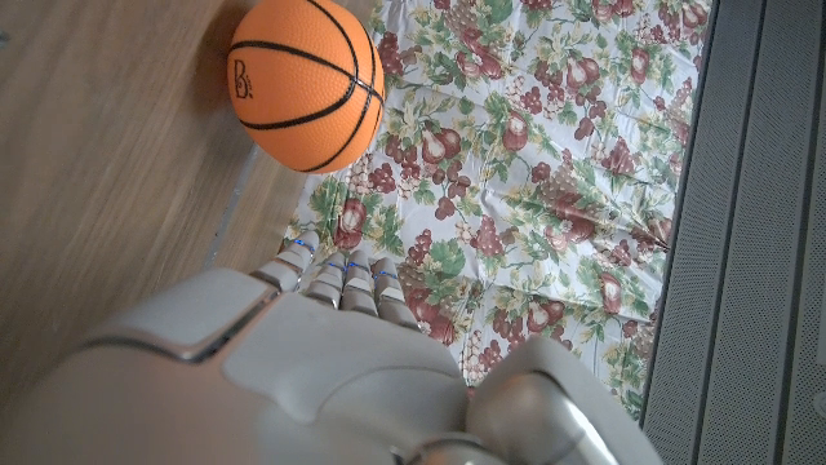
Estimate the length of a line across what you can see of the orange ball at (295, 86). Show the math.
Physical span ≈ 9.9 cm
Edge pixels: (229, 86), (382, 86)
Apparent span = 382 − 229 = 153 px
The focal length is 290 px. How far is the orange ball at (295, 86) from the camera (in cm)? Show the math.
Distance = focal length × physical span ÷ apparent span = 290 × 9.9 ÷ 153 = 18.8 cm
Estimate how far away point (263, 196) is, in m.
0.356
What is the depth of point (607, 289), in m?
0.652
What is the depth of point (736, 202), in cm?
116.7
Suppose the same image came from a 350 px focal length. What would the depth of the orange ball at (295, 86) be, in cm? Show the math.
Distance = focal length × physical span ÷ apparent span = 350 × 9.9 ÷ 153 = 22.6 cm
